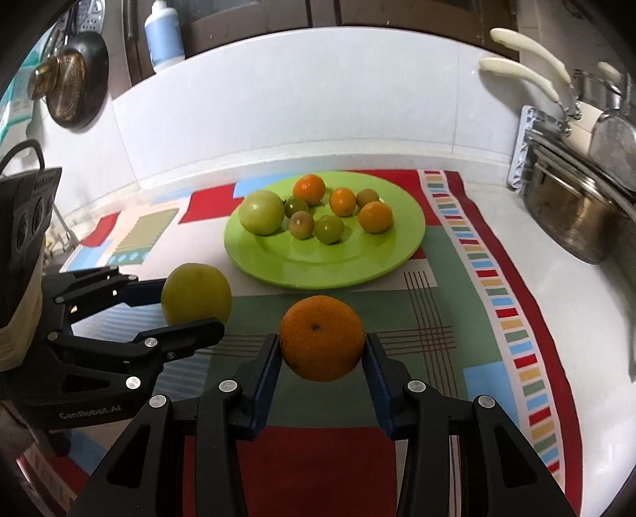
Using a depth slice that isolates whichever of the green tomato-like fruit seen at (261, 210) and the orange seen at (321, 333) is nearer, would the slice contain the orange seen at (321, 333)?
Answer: Yes
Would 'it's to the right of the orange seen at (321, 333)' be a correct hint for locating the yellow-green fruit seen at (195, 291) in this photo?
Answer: No
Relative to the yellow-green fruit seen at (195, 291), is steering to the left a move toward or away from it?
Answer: Toward
